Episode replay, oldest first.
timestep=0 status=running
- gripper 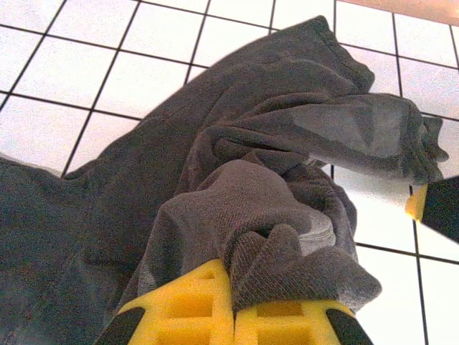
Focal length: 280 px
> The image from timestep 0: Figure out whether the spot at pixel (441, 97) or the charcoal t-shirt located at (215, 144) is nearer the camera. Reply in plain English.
The charcoal t-shirt located at (215, 144) sits closer.
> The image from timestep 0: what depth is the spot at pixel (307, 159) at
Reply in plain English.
Depth: 29.6 centimetres.
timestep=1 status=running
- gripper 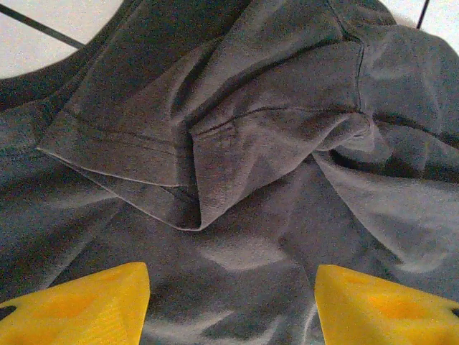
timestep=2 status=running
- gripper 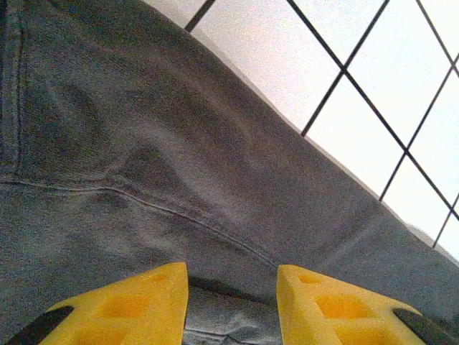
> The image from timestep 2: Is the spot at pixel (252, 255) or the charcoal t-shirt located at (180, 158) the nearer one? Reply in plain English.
Looks like the charcoal t-shirt located at (180, 158).
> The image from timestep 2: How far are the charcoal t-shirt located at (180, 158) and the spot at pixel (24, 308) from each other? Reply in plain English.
Just about 10.5 centimetres.
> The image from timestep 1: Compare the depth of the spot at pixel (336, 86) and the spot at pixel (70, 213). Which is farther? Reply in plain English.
The spot at pixel (336, 86), by depth.
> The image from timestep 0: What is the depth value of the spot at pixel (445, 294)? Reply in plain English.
About 29.7 centimetres.
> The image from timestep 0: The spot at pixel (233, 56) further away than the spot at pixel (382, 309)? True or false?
true
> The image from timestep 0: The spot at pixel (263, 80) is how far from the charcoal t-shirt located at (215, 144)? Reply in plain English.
The distance is about 12.3 centimetres.
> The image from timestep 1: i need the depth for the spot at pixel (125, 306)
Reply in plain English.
7.5 centimetres.
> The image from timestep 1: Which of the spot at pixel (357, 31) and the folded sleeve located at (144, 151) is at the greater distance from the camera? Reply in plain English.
The spot at pixel (357, 31) is more distant.
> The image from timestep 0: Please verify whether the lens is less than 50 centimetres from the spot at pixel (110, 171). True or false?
true
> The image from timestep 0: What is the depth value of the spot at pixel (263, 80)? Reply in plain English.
The depth is 37.1 centimetres.
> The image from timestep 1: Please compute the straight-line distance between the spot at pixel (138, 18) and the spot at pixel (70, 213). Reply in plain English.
Best guess: 11.7 centimetres.
